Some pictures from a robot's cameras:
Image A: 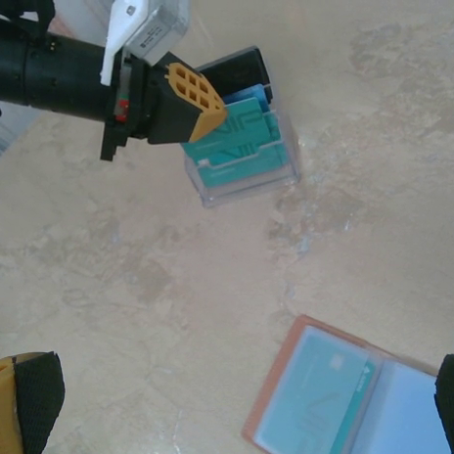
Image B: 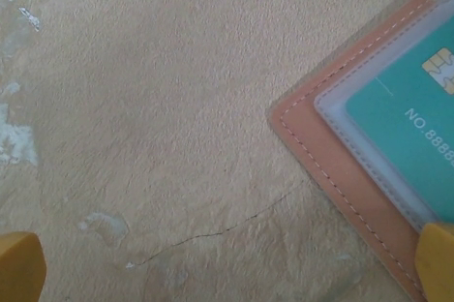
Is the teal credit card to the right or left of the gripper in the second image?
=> Right
